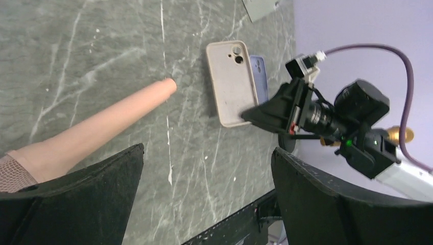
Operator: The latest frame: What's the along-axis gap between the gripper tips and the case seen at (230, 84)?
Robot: The approach depth from the fingertips to the case seen at (230, 84) is about 22.1cm.
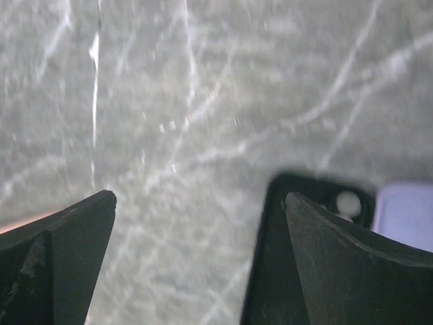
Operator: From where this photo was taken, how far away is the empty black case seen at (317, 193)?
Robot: The empty black case seen at (317, 193) has a depth from the camera of 21.6cm.
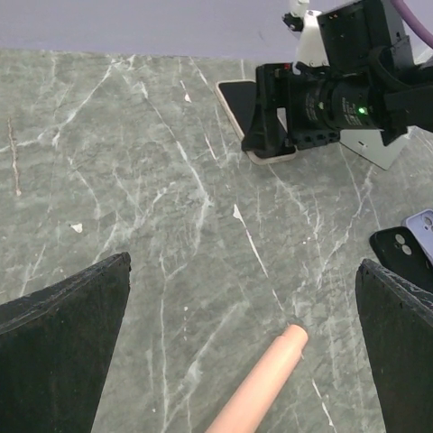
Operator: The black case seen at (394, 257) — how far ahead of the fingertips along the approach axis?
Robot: Along the gripper's pointing direction, the black case seen at (394, 257) lies ahead of the fingertips by 21.3cm.
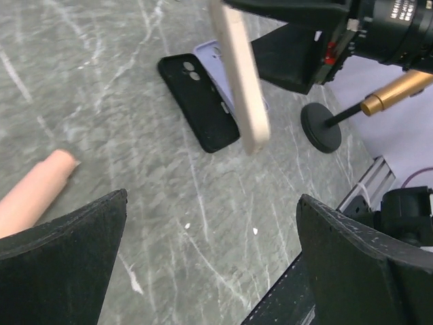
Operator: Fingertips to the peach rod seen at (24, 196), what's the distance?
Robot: The gap between the jaw tips and the peach rod seen at (24, 196) is about 18.6cm.
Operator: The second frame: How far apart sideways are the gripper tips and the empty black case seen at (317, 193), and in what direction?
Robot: Measured left/right from the fingertips, the empty black case seen at (317, 193) sits 8.5cm to the right.
